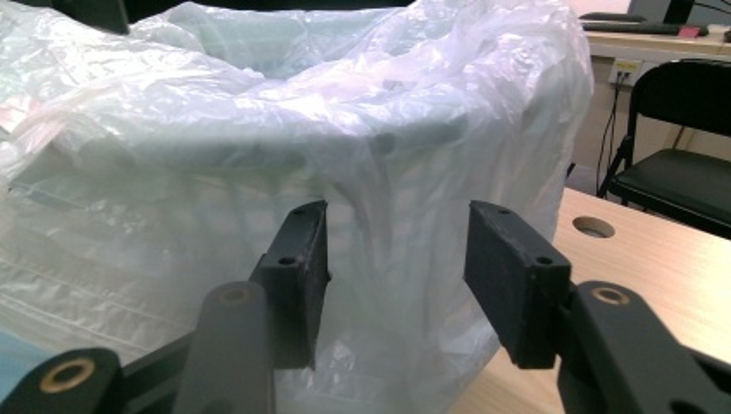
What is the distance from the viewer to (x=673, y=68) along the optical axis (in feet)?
2.931

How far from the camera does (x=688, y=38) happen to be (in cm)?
130.2

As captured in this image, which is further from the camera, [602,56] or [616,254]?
[602,56]

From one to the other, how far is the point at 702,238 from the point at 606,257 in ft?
0.485

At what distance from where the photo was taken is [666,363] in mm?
53

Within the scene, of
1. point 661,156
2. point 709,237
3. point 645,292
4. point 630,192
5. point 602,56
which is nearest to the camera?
point 645,292

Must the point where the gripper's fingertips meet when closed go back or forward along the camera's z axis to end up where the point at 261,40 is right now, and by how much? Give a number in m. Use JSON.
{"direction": "forward", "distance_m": 0.178}

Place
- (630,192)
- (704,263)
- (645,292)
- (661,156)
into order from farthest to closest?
(661,156) → (630,192) → (704,263) → (645,292)

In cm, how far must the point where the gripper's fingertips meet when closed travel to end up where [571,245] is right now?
42.7

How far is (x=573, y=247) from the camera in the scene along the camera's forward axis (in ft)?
1.498

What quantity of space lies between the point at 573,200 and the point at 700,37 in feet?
4.455

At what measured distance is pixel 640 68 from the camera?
126.8cm

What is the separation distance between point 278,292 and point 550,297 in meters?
0.052

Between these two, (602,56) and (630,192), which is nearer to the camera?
(630,192)

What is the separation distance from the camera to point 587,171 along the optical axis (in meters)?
1.906

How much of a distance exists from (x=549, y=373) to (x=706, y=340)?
6.28 inches

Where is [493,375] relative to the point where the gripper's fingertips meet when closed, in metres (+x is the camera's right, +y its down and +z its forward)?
(0.100, 0.136, 0.203)

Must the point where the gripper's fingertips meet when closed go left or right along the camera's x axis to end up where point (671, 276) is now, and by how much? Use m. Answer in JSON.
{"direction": "right", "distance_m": 0.330}

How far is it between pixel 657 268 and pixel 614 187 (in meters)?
0.805

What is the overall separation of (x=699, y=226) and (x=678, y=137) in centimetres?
51.5

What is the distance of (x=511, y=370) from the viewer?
320mm

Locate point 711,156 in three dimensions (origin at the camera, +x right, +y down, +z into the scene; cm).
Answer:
(111.0, -16.1, 119.3)

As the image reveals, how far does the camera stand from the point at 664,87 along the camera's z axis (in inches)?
36.75

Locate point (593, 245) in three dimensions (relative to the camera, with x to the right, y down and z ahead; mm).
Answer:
(282, 48, 459)

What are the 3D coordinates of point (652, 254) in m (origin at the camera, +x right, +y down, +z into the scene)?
(0.345, 0.058, 0.445)

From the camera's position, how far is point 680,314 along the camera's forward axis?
366 millimetres

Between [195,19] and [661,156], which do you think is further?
[661,156]
